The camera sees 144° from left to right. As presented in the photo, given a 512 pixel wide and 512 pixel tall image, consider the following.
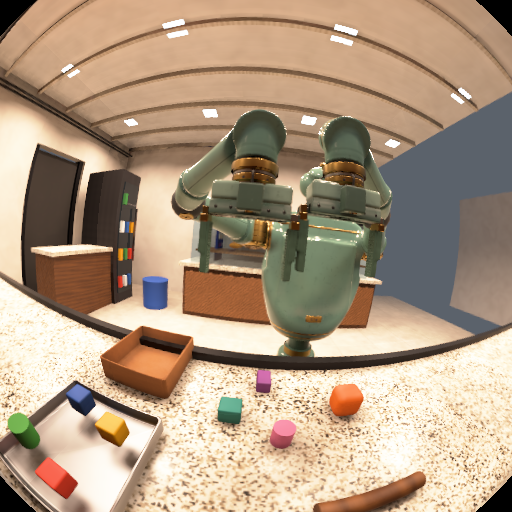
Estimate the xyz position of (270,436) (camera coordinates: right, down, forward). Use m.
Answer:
(0.023, 0.288, 0.234)

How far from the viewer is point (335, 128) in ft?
0.80

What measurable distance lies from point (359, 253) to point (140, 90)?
3.26 meters

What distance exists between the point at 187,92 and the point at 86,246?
271.8 cm

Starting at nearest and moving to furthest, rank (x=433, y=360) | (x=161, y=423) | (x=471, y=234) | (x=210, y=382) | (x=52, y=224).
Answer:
(x=161, y=423)
(x=210, y=382)
(x=433, y=360)
(x=52, y=224)
(x=471, y=234)

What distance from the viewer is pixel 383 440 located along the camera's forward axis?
0.20 m

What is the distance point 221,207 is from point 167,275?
166.44 inches

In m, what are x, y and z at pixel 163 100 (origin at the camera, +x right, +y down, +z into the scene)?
(-1.376, -2.313, 2.179)

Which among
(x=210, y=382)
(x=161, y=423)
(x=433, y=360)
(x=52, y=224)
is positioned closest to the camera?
(x=161, y=423)

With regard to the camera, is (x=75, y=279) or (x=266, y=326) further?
(x=266, y=326)

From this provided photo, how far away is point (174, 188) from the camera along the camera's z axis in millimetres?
3899

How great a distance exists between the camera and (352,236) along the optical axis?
70.9 centimetres

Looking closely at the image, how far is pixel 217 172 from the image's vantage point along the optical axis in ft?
1.09

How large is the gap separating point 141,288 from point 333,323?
4203mm

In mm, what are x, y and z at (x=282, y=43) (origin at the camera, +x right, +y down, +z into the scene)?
(258, -2070, 1187)

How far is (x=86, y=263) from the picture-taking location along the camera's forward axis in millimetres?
2113

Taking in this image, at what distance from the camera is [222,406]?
272 millimetres

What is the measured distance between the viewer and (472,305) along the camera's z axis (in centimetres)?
318.9

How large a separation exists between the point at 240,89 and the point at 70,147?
2.98 metres

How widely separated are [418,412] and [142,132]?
4.71m

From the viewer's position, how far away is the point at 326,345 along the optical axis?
2342 mm

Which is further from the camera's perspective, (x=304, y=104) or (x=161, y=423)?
(x=304, y=104)

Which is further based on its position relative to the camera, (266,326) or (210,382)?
(266,326)
